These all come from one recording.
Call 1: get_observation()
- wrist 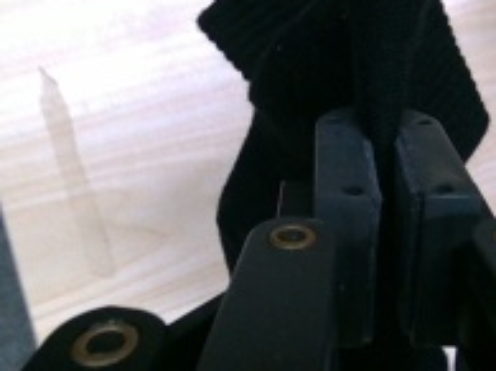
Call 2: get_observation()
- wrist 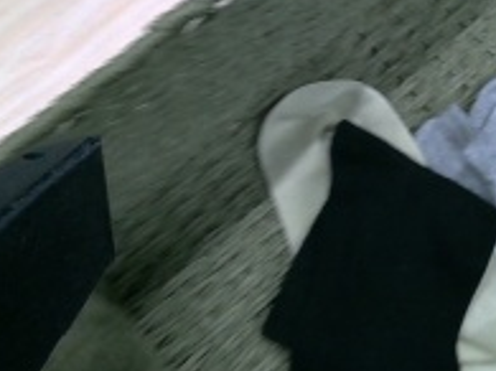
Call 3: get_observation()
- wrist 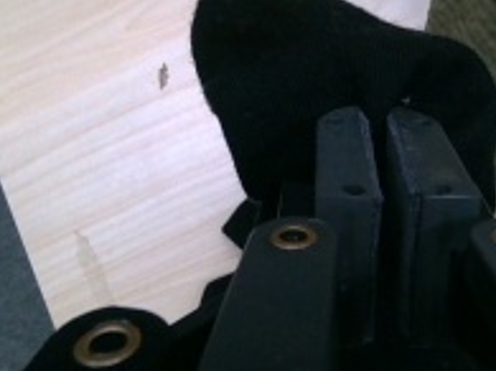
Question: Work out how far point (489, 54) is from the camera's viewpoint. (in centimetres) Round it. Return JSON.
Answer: {"estimate_cm": 23}

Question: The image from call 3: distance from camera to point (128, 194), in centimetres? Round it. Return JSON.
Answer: {"estimate_cm": 33}

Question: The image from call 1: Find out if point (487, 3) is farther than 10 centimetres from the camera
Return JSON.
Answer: {"estimate": true}

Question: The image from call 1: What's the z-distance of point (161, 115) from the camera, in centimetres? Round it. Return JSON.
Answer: {"estimate_cm": 24}

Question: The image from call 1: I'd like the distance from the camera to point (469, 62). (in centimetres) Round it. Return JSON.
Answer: {"estimate_cm": 23}

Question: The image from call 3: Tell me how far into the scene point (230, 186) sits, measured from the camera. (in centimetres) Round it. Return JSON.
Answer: {"estimate_cm": 32}

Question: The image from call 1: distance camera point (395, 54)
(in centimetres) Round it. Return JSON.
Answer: {"estimate_cm": 10}

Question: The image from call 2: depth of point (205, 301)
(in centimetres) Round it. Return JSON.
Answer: {"estimate_cm": 28}

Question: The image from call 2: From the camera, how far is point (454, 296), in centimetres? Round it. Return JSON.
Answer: {"estimate_cm": 24}

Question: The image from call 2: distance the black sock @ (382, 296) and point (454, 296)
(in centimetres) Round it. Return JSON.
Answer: {"estimate_cm": 3}

